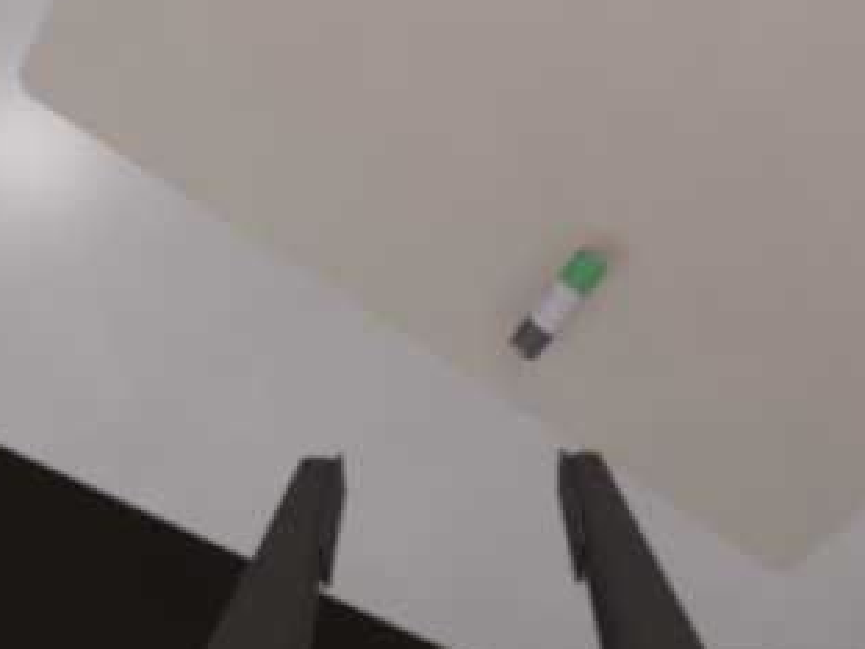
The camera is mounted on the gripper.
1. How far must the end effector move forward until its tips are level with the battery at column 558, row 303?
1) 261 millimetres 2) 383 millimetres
1) 261 millimetres
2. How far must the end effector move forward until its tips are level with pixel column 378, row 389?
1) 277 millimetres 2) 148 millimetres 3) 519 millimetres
1) 277 millimetres
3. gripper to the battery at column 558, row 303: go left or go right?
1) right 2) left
1) right
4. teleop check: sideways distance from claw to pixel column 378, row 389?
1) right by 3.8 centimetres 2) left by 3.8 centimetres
2) left by 3.8 centimetres
